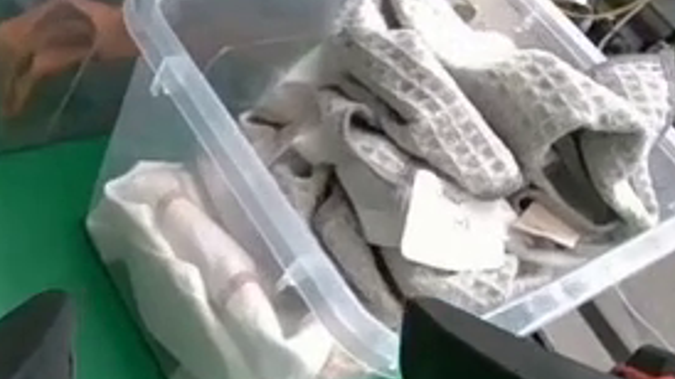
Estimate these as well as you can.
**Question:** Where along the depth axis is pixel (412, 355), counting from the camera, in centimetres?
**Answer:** about 10.8 centimetres

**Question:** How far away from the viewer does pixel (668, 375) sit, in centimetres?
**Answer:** about 136.6 centimetres

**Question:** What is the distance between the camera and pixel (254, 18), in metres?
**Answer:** about 0.286 metres

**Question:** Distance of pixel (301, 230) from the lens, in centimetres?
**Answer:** about 20.2 centimetres

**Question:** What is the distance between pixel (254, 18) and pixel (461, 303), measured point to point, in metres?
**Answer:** about 0.120 metres

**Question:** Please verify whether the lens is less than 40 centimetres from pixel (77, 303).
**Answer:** yes

